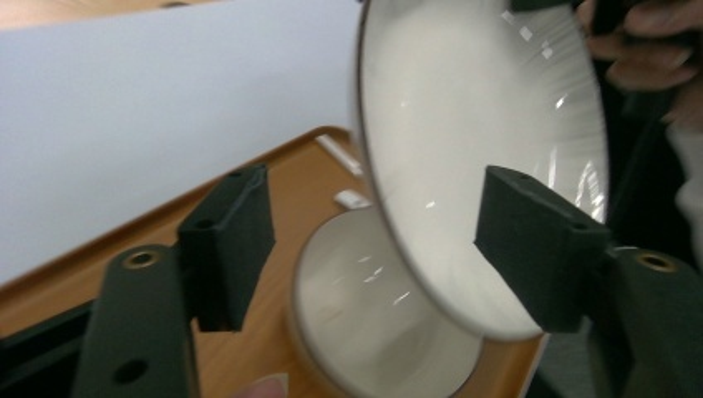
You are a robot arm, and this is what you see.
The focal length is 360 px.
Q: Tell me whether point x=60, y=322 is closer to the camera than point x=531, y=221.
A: yep
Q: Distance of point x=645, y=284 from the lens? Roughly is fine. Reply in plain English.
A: Somewhere near 7 cm.
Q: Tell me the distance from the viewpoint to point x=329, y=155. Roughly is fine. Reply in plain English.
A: Its depth is about 34 cm.
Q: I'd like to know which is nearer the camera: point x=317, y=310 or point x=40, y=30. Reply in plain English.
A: I'd say point x=317, y=310.
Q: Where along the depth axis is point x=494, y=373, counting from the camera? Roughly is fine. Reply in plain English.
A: The camera is 27 cm from point x=494, y=373.
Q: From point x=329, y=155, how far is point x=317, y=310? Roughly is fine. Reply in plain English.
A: Estimated: 18 cm.
